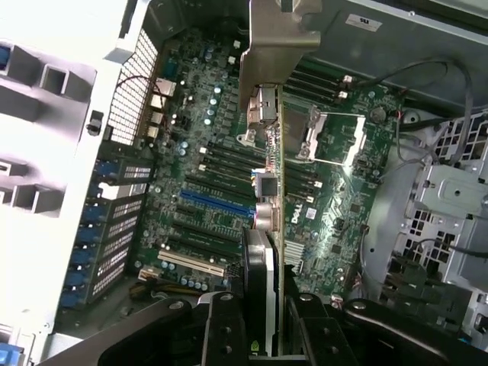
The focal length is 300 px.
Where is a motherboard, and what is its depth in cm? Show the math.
Position in the image: (338, 133)
Opposite edges: (150, 148), (374, 195)
Size in pixels = √((374 − 150)² + (195 − 148)²) = 229 px
Actual size ≈ 29.5 cm
Depth = focal length × actual size ÷ size in pixels = 300 × 29.5 ÷ 229 = 38.6 cm
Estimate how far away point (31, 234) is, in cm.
40.3
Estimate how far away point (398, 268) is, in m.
0.342
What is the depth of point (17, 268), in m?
0.403
